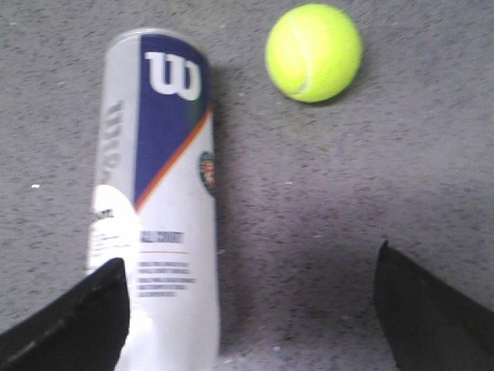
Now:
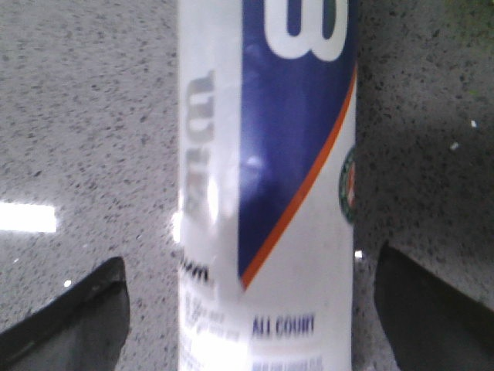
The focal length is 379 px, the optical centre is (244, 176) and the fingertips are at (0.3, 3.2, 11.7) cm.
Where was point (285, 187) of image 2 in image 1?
[162, 156]
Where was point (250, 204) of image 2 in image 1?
[141, 164]
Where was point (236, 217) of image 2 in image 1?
[133, 172]
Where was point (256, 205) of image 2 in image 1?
[145, 165]
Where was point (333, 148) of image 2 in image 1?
[192, 142]
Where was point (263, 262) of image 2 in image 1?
[149, 197]
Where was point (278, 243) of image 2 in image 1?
[158, 187]
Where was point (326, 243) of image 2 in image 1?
[191, 193]
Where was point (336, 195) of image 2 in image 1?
[196, 168]
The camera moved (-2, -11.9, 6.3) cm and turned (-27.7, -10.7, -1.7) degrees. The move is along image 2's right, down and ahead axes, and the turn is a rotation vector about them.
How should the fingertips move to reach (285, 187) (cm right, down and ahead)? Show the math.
Match in image 1: (162, 156)
Lens distortion: small
Without the rotation = (162, 156) rotated by (27.7, 10.7, 1.7) degrees = (232, -48)
Disparity in y = -48 − 187 = -235 px
Pixels from centre = -48 − 176 = -224 px
Depth = (focal length × move down − pixels from centre × move ahead) / disparity = (379 × (-11.9) − (-224) × 6.3) / (-235) = (-4510.1 − (-1411.2)) / (-235) = -3098.9 / (-235) = 13.2 cm
Right of the camera = (x − centre x) × depth / focal length = (285 − 244) × 13.2 / 379 = 1.4 cm
Down from the camera = (y − centre y) × depth / focal length = (187 − 176) × 13.2 / 379 = 0.4 cm
Offset = (right, down, depth) − fingertips = (1.4, 0.4, 13.2) − (0.3, 3.2, 11.7) = (1.1, -2.8, 1.5) cm
Would the fingertips close on that exact spot? no
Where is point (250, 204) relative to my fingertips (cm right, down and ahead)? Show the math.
Match in image 1: (141, 164)
Lens distortion: small
Without the rotation = (141, 164) rotated by (27.7, 10.7, 1.7) degrees = (209, -37)
Disparity in y = -37 − 204 = -241 px
Pixels from centre = -37 − 176 = -213 px
Depth = (focal length × move down − pixels from centre × move ahead) / disparity = (379 × (-11.9) − (-213) × 6.3) / (-241) = (-4510.1 − (-1341.9)) / (-241) = -3168.2 / (-241) = 13.1 cm
Right of the camera = (x − centre x) × depth / focal length = (250 − 244) × 13.1 / 379 = 0.2 cm
Down from the camera = (y − centre y) × depth / focal length = (204 − 176) × 13.1 / 379 = 1.0 cm
Offset = (right, down, depth) − fingertips = (0.2, 1.0, 13.1) − (0.3, 3.2, 11.7) = (-0.1, -2.2, 1.4) cm
Would the fingertips close on that exact spot? no
